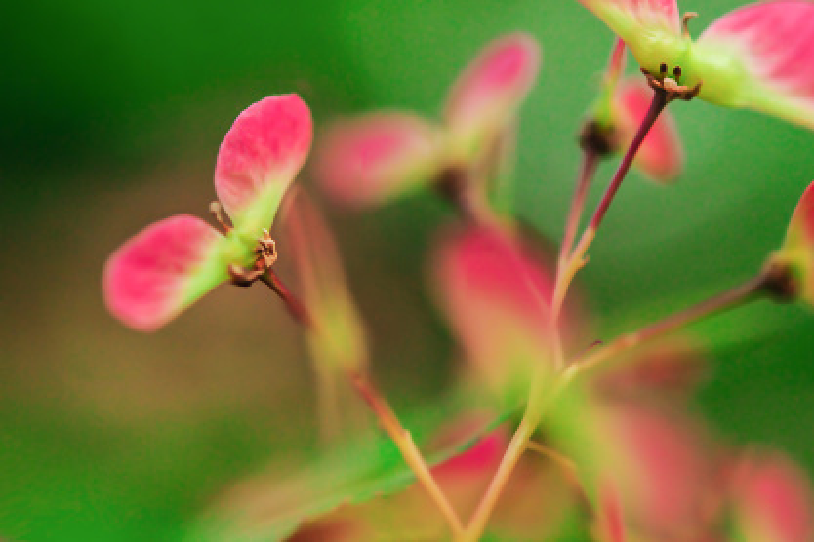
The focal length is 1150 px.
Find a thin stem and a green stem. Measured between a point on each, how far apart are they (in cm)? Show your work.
Thin stem: at (598, 217), depth ≈ 8.1 cm
Green stem: at (672, 322), depth ≈ 8.6 cm
Difference in the image plane ≈ 1.0 cm
Depth difference = 8.6 - 8.1 = 0.5 cm
Distance = sqrt(difference in the image plane^2 + depth difference^2) = sqrt(1.0^2 + 0.5^2) = 1.1 cm
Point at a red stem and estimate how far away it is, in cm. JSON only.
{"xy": [629, 158], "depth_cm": 7.9}
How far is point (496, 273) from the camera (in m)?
0.085
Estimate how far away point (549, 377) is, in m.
0.077
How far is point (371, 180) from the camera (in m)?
0.128
